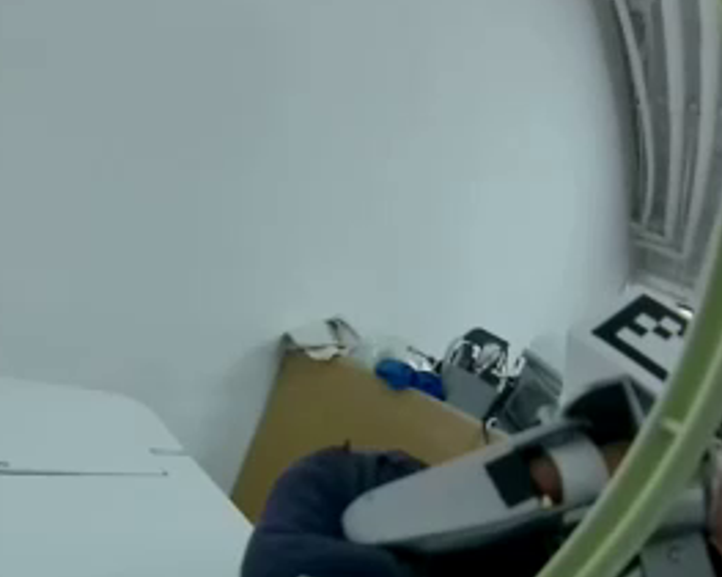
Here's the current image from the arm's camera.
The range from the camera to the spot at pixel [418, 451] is 60 centimetres.
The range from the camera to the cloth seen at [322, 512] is 15 centimetres.
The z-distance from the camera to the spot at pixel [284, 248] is 77 centimetres.
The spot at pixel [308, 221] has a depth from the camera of 81 centimetres.
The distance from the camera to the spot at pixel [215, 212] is 66 centimetres.
